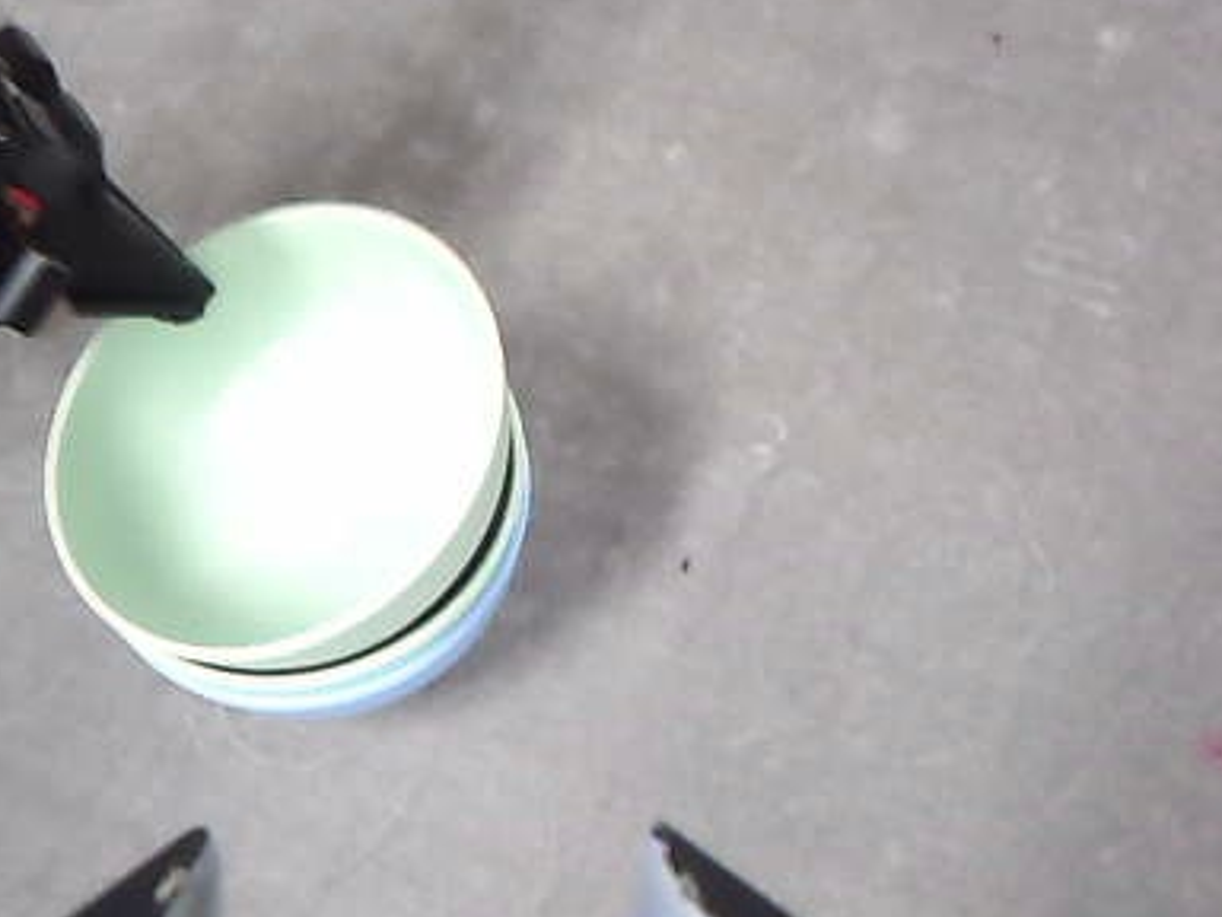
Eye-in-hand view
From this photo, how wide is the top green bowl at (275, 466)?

The top green bowl at (275, 466) is approximately 13.3 cm in width.

